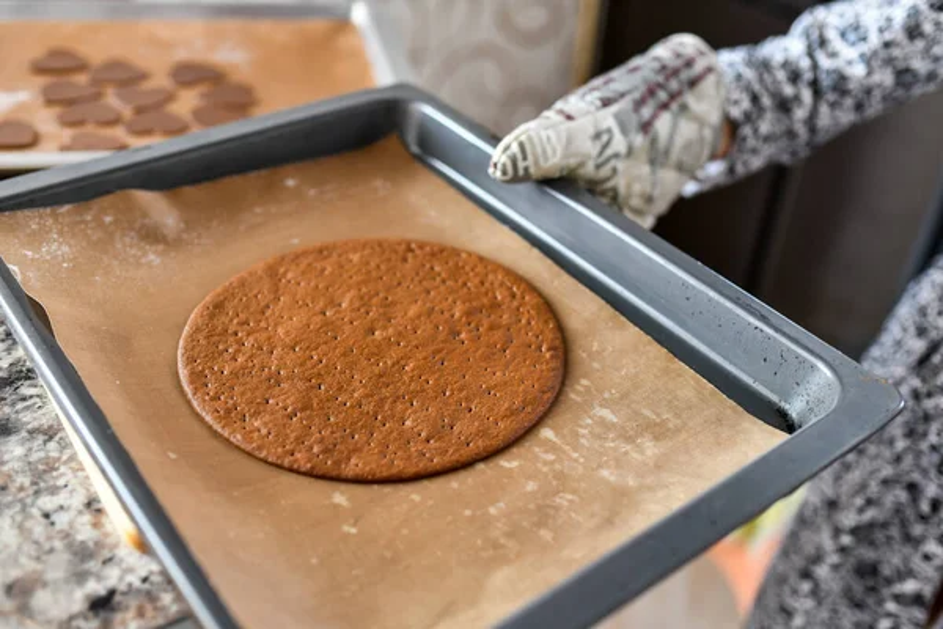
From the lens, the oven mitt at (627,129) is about 0.908 m away.
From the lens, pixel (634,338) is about 0.841 m away.
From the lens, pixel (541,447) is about 0.777 m away.
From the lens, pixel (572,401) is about 0.806 m away.
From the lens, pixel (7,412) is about 0.741 m away.
